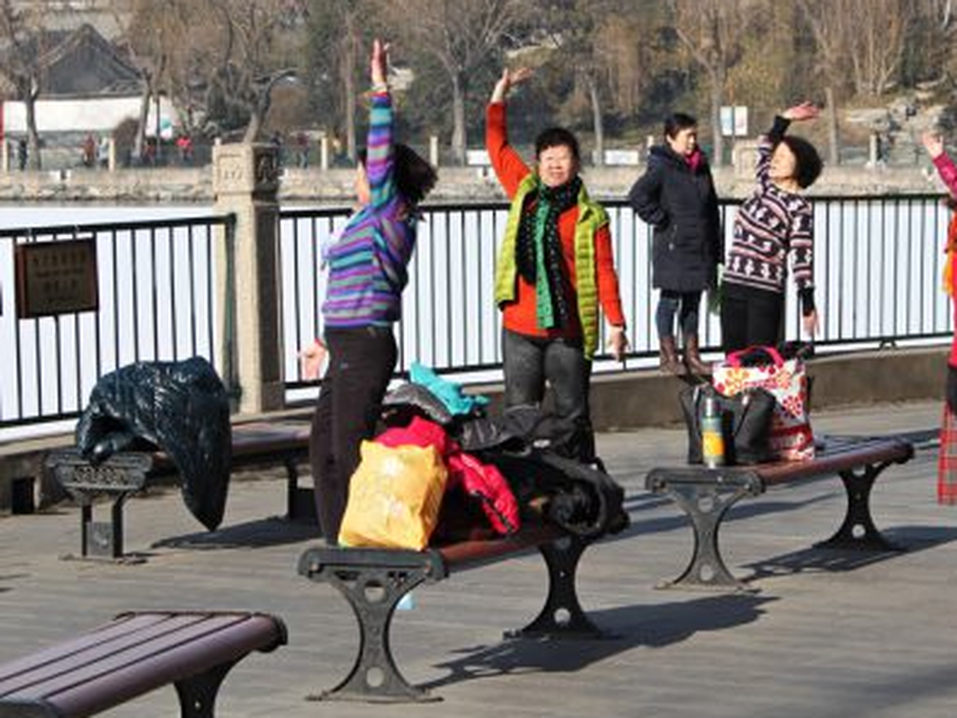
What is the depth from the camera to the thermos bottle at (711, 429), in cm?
1067.2
